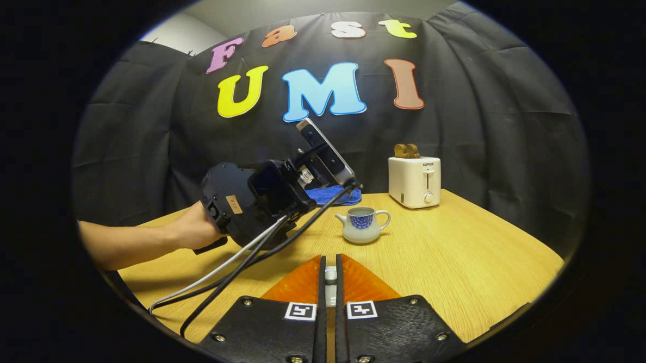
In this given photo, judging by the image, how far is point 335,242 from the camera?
345 mm

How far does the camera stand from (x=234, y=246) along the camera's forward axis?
34.2cm

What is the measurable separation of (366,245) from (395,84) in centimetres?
73.5

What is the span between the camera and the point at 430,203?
45.1cm

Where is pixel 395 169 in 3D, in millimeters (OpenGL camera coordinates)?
(246, 45, -554)

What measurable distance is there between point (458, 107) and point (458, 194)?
470 millimetres

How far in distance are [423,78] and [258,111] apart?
2.625ft

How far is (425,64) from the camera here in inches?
22.05

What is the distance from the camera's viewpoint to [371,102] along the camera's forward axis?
2.106 feet

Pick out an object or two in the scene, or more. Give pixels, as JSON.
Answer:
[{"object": "yellow wooden table", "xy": [469, 254]}]

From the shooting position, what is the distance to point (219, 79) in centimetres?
67.7

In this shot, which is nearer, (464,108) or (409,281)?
(409,281)

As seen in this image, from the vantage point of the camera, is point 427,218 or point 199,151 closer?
point 427,218

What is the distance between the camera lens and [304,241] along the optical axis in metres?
0.363

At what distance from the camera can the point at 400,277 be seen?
204mm

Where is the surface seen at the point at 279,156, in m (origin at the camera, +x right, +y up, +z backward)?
(-0.191, 0.124, -0.734)

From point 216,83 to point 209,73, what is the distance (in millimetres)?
145

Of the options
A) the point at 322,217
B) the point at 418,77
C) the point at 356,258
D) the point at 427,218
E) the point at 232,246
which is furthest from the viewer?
the point at 418,77
